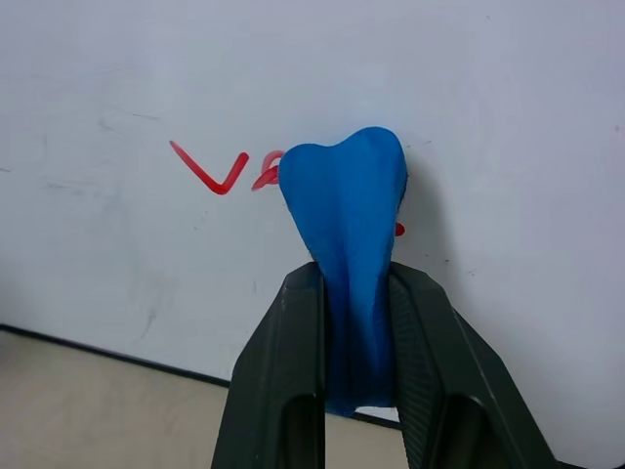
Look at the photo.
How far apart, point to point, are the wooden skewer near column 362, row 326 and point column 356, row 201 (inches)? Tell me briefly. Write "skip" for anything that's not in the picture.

skip

Guess how far point column 73, row 192 is from the lens. Give it in inches. Tell me briefly.

It's 6.5 in away.

Locate a red V-shaped stroke with one point. Write "skip" for anything that's not in the picture.

column 220, row 187

Depth of point column 319, row 92 from the viewer (inches)? Tell me briefly.

Approximately 4.8 in.

